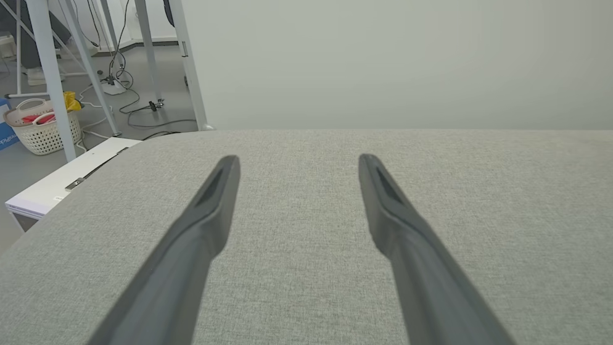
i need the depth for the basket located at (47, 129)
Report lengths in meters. The basket located at (47, 129) has a depth from the camera of 1.131 meters.
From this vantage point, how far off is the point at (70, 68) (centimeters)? From the lens, the point at (70, 68) is about 207.7 centimeters away.
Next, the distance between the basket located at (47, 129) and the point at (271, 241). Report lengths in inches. The vector from the basket located at (47, 129) to the point at (271, 241) has a length of 53.6 inches.
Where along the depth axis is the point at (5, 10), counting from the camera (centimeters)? The distance between the lens and the point at (5, 10) is 164.2 centimeters.
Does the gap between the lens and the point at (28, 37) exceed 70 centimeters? Yes
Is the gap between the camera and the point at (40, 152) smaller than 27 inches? No
